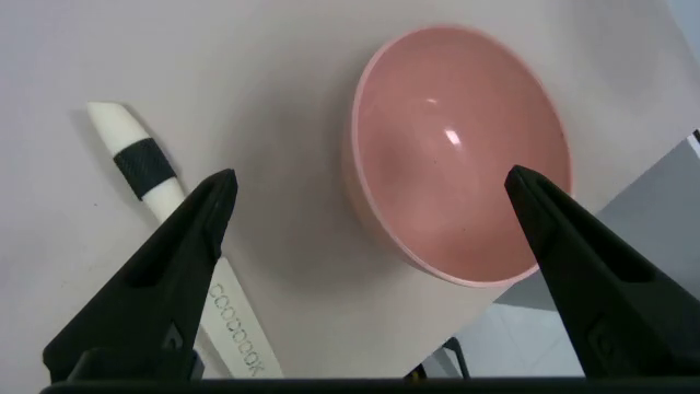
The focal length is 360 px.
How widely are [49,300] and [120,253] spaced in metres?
0.043

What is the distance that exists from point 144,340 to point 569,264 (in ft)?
0.333

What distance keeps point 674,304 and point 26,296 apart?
0.280 meters

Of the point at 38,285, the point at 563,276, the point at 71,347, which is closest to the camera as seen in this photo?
the point at 71,347

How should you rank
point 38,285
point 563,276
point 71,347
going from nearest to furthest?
point 71,347 < point 563,276 < point 38,285

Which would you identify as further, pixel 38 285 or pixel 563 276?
pixel 38 285

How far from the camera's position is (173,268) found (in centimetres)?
8.4

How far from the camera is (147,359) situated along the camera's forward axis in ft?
0.218

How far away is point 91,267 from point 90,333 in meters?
0.180

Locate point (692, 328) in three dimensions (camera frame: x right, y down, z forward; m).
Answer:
(0.067, 0.025, 0.069)

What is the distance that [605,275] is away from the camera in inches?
3.22

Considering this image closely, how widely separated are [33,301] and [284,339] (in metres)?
0.145

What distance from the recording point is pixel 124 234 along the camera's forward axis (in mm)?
218

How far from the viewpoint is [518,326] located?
1.222m

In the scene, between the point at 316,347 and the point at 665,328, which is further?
the point at 316,347

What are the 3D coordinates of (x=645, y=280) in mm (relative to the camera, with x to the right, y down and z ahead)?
(68, 18, 81)

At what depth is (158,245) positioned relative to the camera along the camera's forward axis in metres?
0.089

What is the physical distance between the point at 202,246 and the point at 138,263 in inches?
0.73

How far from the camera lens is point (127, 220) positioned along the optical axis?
219 mm

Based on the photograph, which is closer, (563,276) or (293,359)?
(563,276)

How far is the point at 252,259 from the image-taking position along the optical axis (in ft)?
0.779

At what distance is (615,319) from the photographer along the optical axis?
7.8cm

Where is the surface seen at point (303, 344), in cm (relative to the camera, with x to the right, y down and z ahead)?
(-3.0, 9.6, 24.2)
